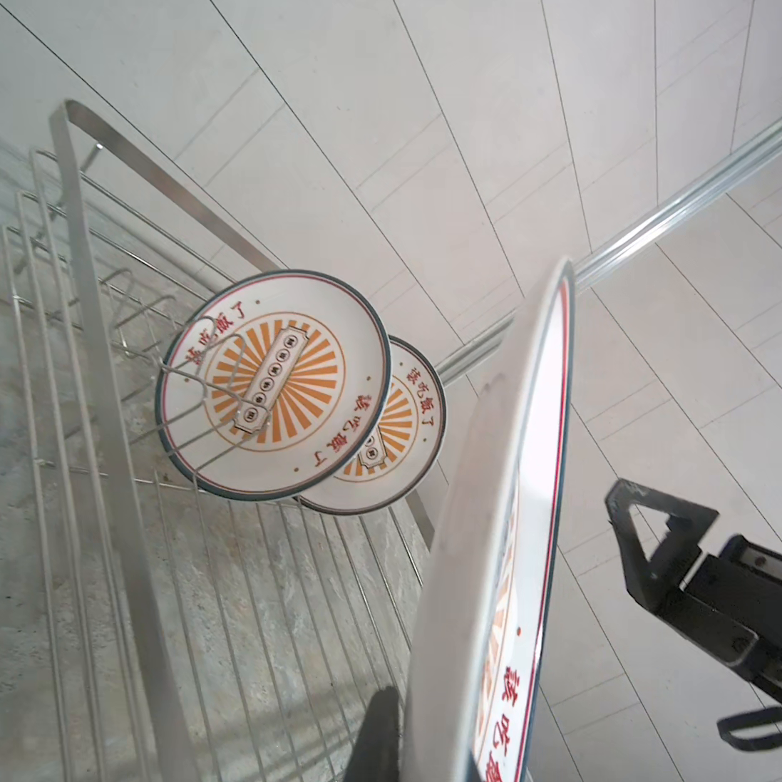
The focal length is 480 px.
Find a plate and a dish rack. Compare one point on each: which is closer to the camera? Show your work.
Plate: at (397, 455), depth ≈ 45.1 cm
Dish rack: at (231, 615), depth ≈ 33.7 cm
Comparison: 33.7 < 45.1
Closer to the camera: dish rack
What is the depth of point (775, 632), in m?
0.235
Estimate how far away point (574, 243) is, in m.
0.801
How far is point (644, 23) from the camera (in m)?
0.547
